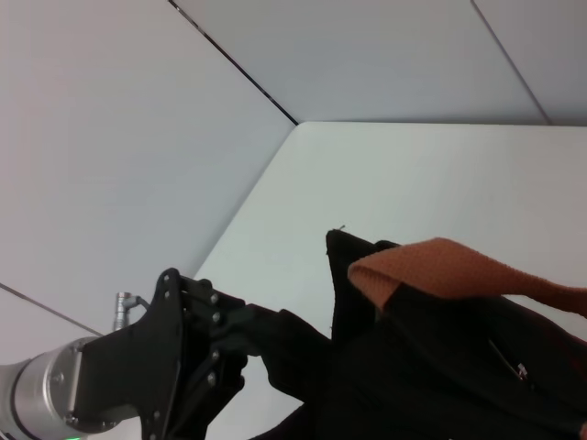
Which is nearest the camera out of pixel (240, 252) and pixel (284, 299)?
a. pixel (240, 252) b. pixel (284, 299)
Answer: b
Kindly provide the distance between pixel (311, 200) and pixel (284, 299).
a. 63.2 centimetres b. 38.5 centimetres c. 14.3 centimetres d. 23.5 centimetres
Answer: c
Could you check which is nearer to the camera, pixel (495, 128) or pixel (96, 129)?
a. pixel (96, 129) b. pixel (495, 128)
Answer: b
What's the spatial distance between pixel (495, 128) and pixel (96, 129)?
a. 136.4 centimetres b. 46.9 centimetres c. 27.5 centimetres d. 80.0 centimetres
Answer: b
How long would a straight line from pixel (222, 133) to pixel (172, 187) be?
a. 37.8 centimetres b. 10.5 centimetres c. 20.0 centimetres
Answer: b
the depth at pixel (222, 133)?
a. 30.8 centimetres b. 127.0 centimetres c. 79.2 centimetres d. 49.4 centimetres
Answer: c
